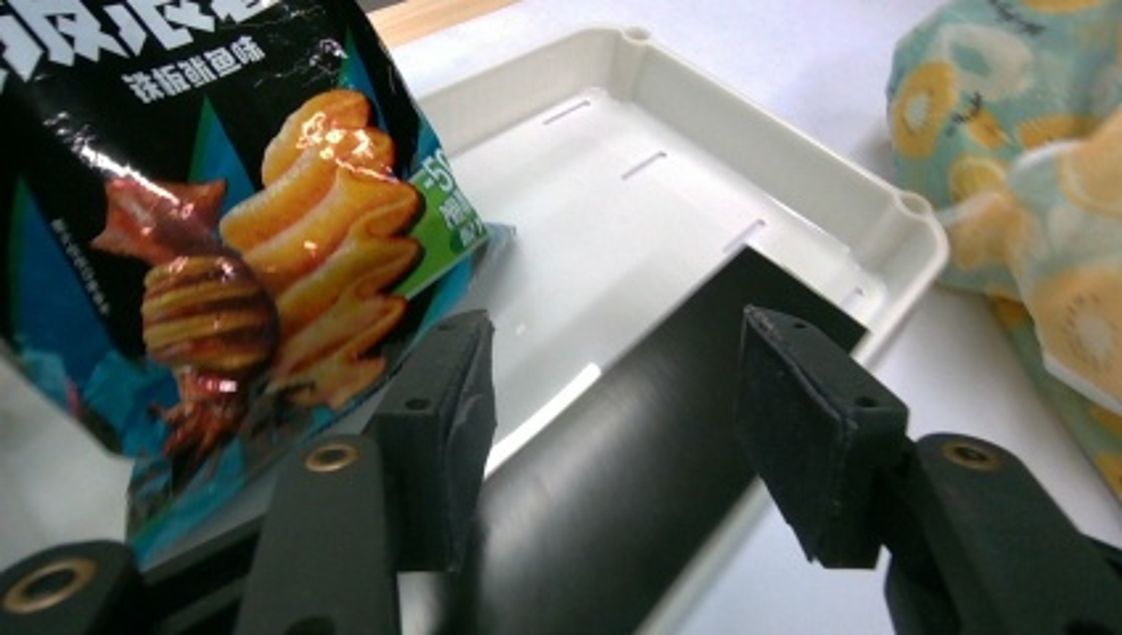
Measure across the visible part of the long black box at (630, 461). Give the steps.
Physical span ≈ 4.6 cm
Edge pixels: (565, 410), (714, 528)
Span in pixels = sqrt((714 - 565)^2 + (528 - 410)^2) = 190 px
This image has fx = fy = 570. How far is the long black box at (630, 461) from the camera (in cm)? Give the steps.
Depth = focal length * physical span / span in pixels = 570 * 4.6 / 190 = 13.8 cm
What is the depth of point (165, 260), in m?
0.13
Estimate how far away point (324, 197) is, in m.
0.15
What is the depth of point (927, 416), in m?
0.23
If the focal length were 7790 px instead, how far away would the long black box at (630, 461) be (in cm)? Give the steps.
Depth = focal length * physical span / span in pixels = 7790 * 4.6 / 190 = 188.6 cm
